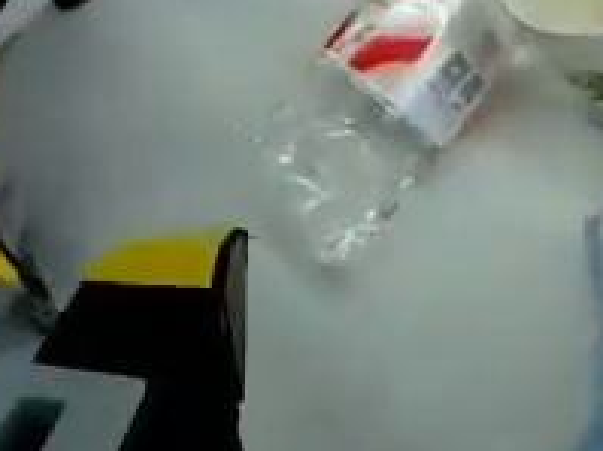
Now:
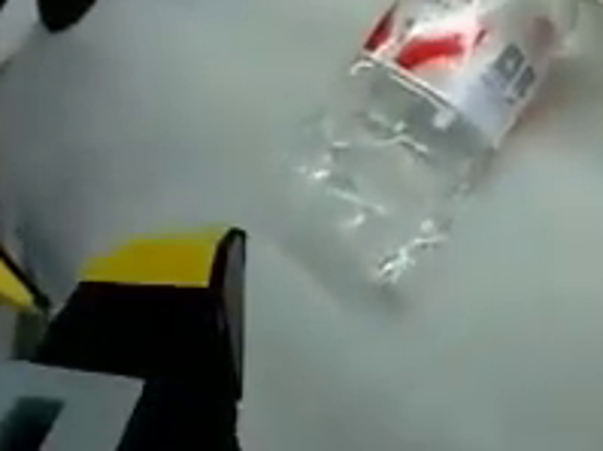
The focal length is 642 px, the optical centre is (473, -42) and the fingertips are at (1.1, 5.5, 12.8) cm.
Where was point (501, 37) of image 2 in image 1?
[449, 46]
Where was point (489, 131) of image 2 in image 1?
[433, 133]
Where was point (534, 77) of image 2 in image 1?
[481, 84]
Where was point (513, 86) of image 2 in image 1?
[459, 92]
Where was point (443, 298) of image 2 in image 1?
[387, 281]
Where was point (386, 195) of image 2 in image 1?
[339, 183]
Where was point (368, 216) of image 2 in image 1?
[319, 201]
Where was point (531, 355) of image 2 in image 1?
[460, 341]
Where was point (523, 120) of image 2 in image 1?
[470, 123]
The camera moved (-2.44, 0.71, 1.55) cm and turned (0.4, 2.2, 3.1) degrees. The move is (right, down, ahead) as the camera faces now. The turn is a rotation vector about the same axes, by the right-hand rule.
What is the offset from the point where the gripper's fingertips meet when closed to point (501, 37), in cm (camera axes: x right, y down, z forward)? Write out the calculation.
Match in image 1: (449, 46)
Lens distortion: small
Corrected for the turn = (449, 46) rotated by (-0.4, -2.2, -3.1) degrees = (429, 53)
Disparity in x = 429 - 501 = -72 px
Pixels from centre = 429 - 473 = -44 px
Depth = (focal length * move right - pixels from centre * move ahead) / disparity = (642 * (-2.44) - (-44) * 1.55) / (-72) = (-1566.48 - (-68.2)) / (-72) = -1498.28 / (-72) = 20.8 cm
Right of the camera = (x - centre x) * depth / focal length = (501 - 473) * 20.8 / 642 = 0.9 cm
Down from the camera = (y - centre y) * depth / focal length = (37 - (-42)) * 20.8 / 642 = 2.6 cm
From the fingertips = (right, down, depth) - fingertips = (0.9, 2.6, 20.8) - (1.1, 5.5, 12.8) = (-0.2, -2.9, 8.0) cm
Between the fingers? no
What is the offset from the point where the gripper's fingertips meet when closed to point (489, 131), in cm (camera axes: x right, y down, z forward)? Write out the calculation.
Match in image 1: (433, 133)
Lens distortion: small
Corrected for the turn = (433, 133) rotated by (-0.4, -2.2, -3.1) degrees = (418, 141)
Disparity in x = 418 - 489 = -71 px
Pixels from centre = 418 - 473 = -55 px
Depth = (focal length * move right - pixels from centre * move ahead) / disparity = (642 * (-2.44) - (-55) * 1.55) / (-71) = (-1566.48 - (-85.25)) / (-71) = -1481.23 / (-71) = 20.9 cm
Right of the camera ~ 0.5 cm
Down from the camera ~ 5.8 cm
From the fingertips = (right, down, depth) - fingertips = (0.5, 5.8, 20.9) - (1.1, 5.5, 12.8) = (-0.6, 0.3, 8.1) cm
Between the fingers? no
